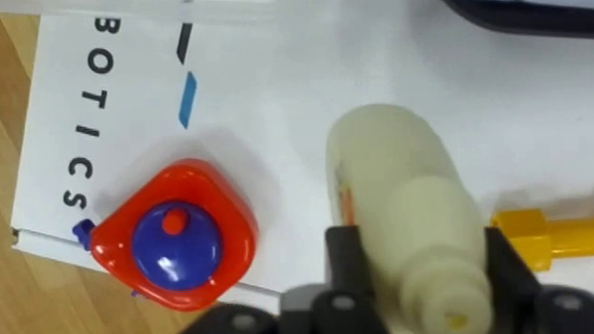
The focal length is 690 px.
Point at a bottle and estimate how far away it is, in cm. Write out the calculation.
Location: (396, 191)
Opposite edges: (365, 251), (471, 198)
Size in the image = √((471 - 365)² + (251 - 198)²) = 119 px
True size ≈ 2.7 cm
Distance from the camera = focal length · true size / size in the image = 690 · 2.7 / 119 = 15.7 cm
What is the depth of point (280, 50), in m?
0.263
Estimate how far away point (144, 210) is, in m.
0.258
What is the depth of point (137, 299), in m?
0.422
